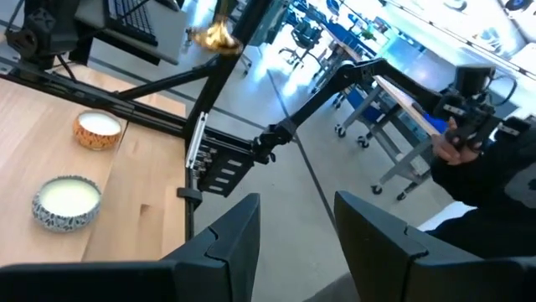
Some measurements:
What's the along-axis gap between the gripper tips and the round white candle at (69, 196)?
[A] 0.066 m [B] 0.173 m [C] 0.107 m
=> B
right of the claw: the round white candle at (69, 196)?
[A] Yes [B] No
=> B
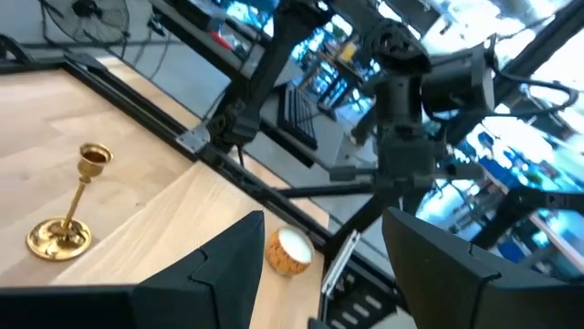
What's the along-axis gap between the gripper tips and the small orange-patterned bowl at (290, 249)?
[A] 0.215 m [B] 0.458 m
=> A
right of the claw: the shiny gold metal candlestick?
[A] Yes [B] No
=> B
